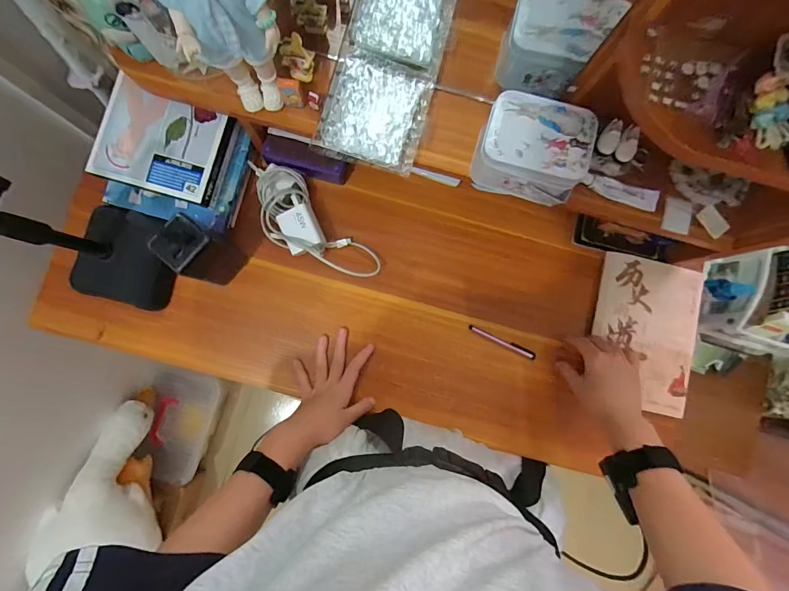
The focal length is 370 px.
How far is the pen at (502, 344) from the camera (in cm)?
53.1
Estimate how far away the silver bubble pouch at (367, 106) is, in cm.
41.3
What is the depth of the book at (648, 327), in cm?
53.4
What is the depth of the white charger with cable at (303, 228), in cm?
51.2
